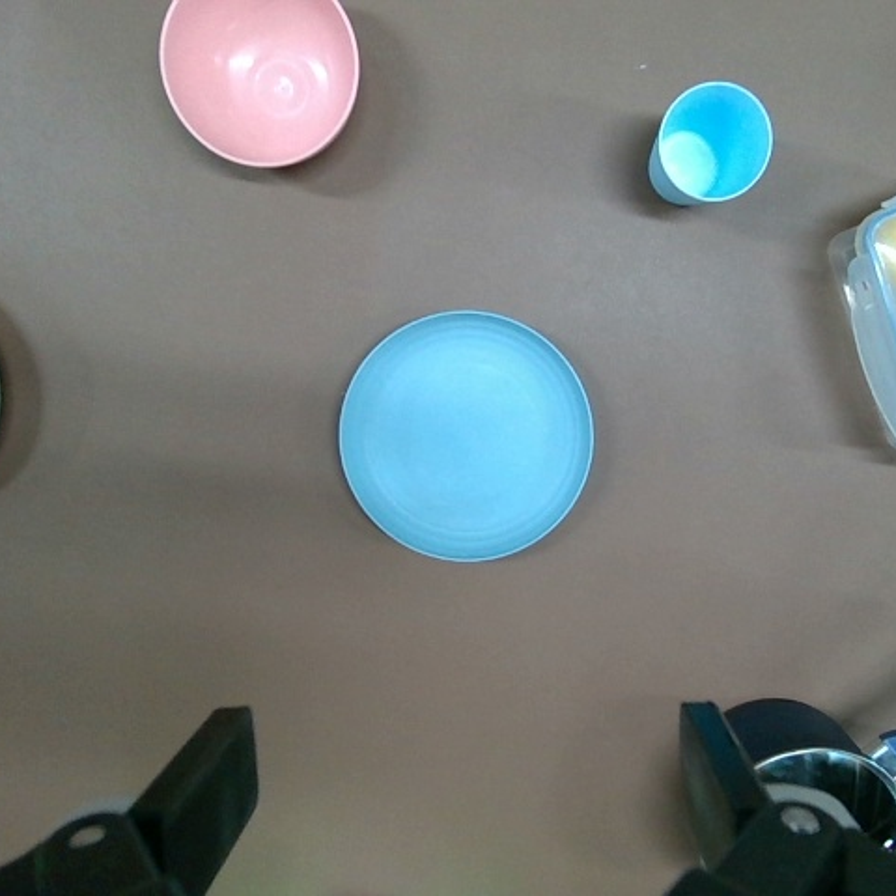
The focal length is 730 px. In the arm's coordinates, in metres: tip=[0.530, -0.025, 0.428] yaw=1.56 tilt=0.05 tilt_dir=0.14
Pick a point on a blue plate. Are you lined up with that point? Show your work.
Blue plate: at (463, 434)
Spot straight below the gripper: (495, 439)
Gap right in the picture: about -0.026 m
Gap up in the picture: about 0.006 m
Picture right, in the arm's axes = (cos(yaw), sin(yaw)) = (cos(1.56), sin(1.56)) = (0.011, 1.000)
Picture up, in the arm's axes = (-sin(yaw), cos(yaw)) = (-1.000, 0.011)
Move = gap right * picture right + gap up * picture up = -0.026 * (0.011, 1.000) + 0.006 * (-1.000, 0.011) = (-0.006, -0.026) m
Goal = tip + move = (0.530, -0.025) + (-0.006, -0.026) = (0.524, -0.051) m
Length of the move = sqrt((-0.006)^2 + (-0.026)^2) = 0.027 m
Lined up (within 0.02 m)? 0.027 >= 0.02, so no
